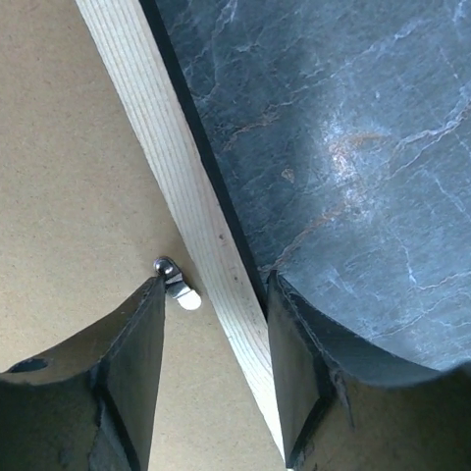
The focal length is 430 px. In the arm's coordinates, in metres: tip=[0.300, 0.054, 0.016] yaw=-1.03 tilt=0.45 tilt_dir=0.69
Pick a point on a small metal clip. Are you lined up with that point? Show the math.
Small metal clip: at (178, 288)
Going straight down, the gripper lands at: (216, 283)
Offset right in the image ≈ -0.013 m
Offset up in the image ≈ -0.005 m
Image right, in the arm's axes = (cos(yaw), sin(yaw)) = (cos(-1.03), sin(-1.03)) = (0.515, -0.857)
Image up, in the arm's axes = (-sin(yaw), cos(yaw)) = (0.857, 0.515)
Move = offset right × image right + offset up × image up = -0.013 × (0.515, -0.857) + (-0.005) × (0.857, 0.515) = (-0.011, 0.009) m
New position = tip + move = (0.300, 0.054) + (-0.011, 0.009) = (0.289, 0.063) m
Distance to move = √((-0.011)² + 0.009²) = 0.014 m
Lined up (within 0.02 m)? 0.014 < 0.02, so yes
